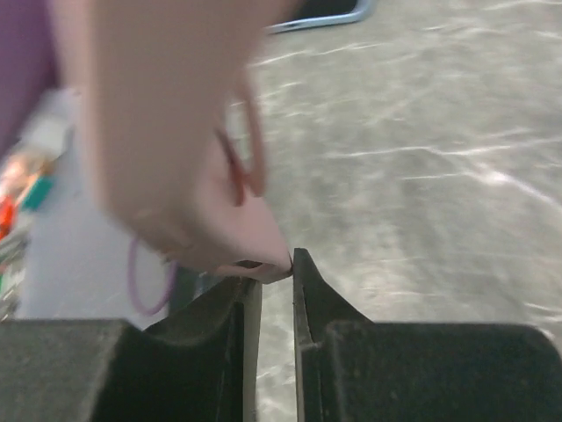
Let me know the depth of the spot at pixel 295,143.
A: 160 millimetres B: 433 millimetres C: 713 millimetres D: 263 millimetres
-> B
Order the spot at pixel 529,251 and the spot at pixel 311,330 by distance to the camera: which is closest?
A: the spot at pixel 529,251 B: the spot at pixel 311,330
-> B
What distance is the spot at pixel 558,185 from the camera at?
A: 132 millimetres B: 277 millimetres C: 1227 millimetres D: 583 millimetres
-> B
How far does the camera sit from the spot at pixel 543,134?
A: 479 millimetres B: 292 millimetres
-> B
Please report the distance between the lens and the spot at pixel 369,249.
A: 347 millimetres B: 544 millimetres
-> A
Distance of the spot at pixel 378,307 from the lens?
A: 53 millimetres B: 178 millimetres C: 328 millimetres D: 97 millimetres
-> C
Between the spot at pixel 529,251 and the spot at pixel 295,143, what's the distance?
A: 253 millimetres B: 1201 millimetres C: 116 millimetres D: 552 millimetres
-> A
